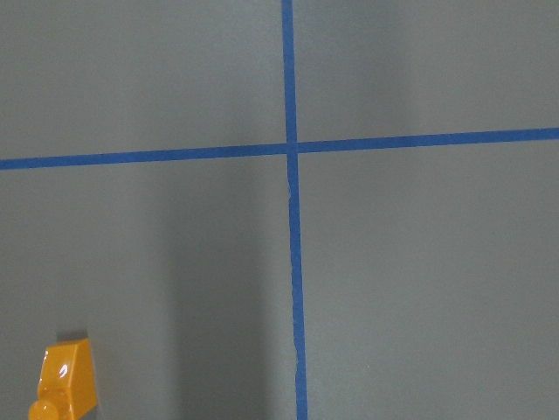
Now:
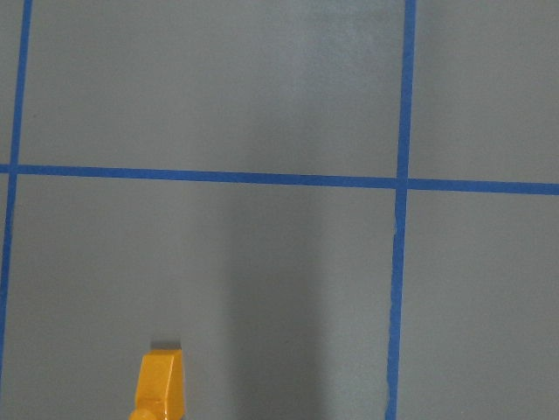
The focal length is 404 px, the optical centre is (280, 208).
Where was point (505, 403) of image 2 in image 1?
[409, 353]
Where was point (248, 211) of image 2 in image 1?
[143, 190]
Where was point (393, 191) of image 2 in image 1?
[285, 156]
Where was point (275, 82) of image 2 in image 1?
[159, 58]
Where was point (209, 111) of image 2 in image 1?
[94, 93]
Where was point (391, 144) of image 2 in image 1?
[278, 110]
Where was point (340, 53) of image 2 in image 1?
[220, 24]
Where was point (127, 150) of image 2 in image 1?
[15, 140]
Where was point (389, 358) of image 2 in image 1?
[294, 322]
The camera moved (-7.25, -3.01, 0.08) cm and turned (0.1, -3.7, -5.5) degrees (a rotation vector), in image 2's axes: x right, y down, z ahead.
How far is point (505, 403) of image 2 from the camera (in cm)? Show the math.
Same point in image 1: (409, 353)
Lens distortion: small
Corrected for the turn = (409, 353) rotated by (-0.1, 3.7, 5.5) degrees = (423, 370)
Disparity in x = 423 - 505 = -82 px
Pixels from centre = 423 - 280 = 143 px
Depth = (focal length * move right - pixels from centre * move ahead) / disparity = (404 * (-7.25) - 143 * 0.08) / (-82) = (-2929 - 11.44) / (-82) = -2940.44 / (-82) = 35.9 cm
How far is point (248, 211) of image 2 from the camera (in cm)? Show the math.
Same point in image 1: (143, 190)
Lens distortion: small
Corrected for the turn = (143, 190) rotated by (-0.1, 3.7, 5.5) degrees = (174, 179)
Disparity in x = 174 - 248 = -74 px
Pixels from centre = 174 - 280 = -106 px
Depth = (focal length * move right - pixels from centre * move ahead) / disparity = (404 * (-7.25) - (-106) * 0.08) / (-74) = (-2929 - (-8.48)) / (-74) = -2920.52 / (-74) = 39.5 cm
